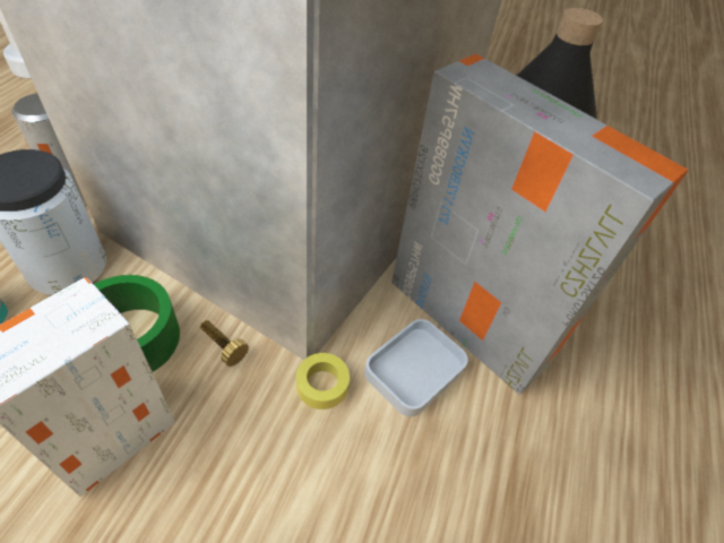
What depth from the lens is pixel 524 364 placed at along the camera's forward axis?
50.2 centimetres

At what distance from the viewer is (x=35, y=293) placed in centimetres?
56.4

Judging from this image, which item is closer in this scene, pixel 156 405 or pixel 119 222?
pixel 156 405

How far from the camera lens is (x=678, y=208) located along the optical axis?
0.75 metres

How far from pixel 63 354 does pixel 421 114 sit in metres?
0.35

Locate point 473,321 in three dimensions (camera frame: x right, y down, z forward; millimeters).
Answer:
(115, 52, 530)

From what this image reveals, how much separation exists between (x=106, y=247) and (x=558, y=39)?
0.53m

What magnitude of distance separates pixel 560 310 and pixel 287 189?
24.6cm

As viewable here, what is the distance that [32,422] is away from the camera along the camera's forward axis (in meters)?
0.34

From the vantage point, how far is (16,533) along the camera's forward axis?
415mm

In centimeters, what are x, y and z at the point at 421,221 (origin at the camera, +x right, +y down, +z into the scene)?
(5.9, -5.0, 51.4)

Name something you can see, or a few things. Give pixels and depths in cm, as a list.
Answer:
- tray (415,367): 54.0 cm
- bolt (231,348): 50.8 cm
- jar (46,223): 48.9 cm

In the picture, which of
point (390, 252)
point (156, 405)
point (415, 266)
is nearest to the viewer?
point (156, 405)

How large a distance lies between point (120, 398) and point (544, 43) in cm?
103.5

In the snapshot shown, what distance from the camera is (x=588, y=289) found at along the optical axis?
15.67 inches

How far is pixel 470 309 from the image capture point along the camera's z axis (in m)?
0.52

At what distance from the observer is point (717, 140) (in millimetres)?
874

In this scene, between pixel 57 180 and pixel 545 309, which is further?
pixel 57 180
